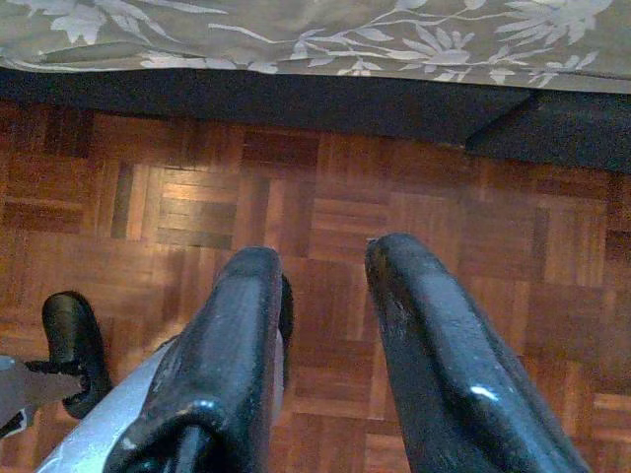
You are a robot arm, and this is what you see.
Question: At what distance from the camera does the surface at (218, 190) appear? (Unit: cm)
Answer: 67.9 cm

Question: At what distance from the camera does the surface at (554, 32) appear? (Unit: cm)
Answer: 36.1 cm

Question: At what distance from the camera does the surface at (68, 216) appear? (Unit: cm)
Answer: 67.3 cm

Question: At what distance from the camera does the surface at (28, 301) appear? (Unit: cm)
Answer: 67.0 cm

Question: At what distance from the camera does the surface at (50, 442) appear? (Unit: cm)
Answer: 66.5 cm

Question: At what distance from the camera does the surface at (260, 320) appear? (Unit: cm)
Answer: 6.6 cm

